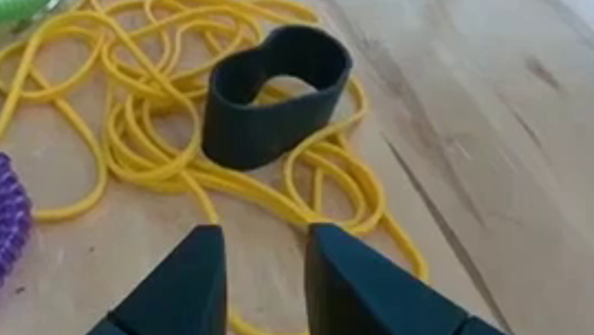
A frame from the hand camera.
Query: The point at (236, 111) is how far from the camera?
1) 1.9 cm 2) 4.0 cm 3) 17.8 cm 4) 8.5 cm
Result: 3
Query: The point at (386, 31) is how far from the camera?
1) 16.1 cm 2) 27.4 cm 3) 9.4 cm 4) 46.9 cm
Result: 2
Query: The point at (529, 159) is how far from the camera?
1) 39.2 cm 2) 23.9 cm
Result: 2
Query: The point at (179, 292) is how far from the camera?
1) 17.3 cm 2) 3.8 cm 3) 8.1 cm 4) 1.8 cm
Result: 3
Query: The point at (463, 261) is how far from the camera?
1) 19.9 cm 2) 28.3 cm 3) 14.0 cm
Result: 1
Query: The point at (317, 164) is how far from the camera?
1) 29.2 cm 2) 20.4 cm 3) 14.2 cm
Result: 2
Query: Give me the depth of the point at (192, 294).
1) 8.0 cm 2) 15.3 cm
Result: 1
